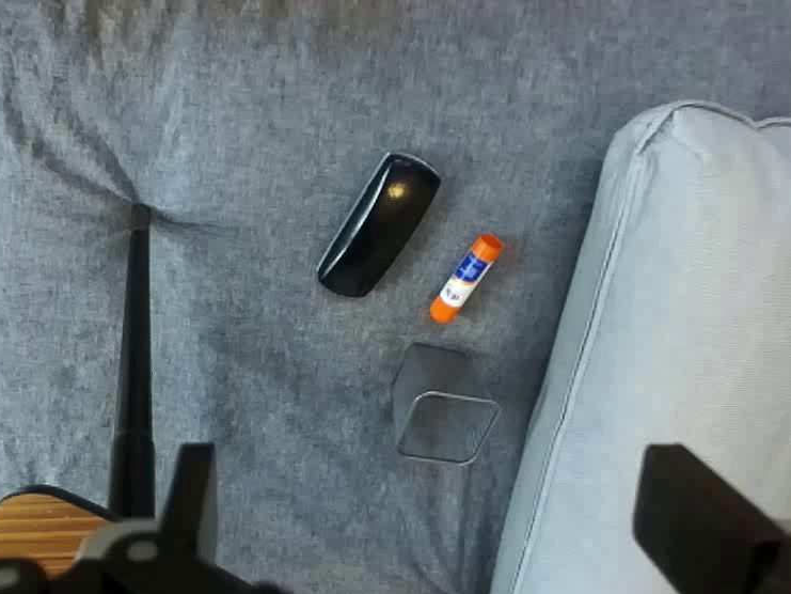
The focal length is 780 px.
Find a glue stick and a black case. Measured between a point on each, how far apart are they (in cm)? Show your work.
Glue stick: at (465, 277), depth ≈ 80.1 cm
Black case: at (381, 224), depth ≈ 76.4 cm
Difference in the image plane ≈ 10.2 cm
Depth difference = 80.1 - 76.4 = 3.7 cm
Total distance = √(difference in the image plane² + depth difference²) = √(10.2² + 3.7²) = 10.9 cm
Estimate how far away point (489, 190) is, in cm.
77.9
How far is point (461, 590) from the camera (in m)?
1.031
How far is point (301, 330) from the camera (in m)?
0.857
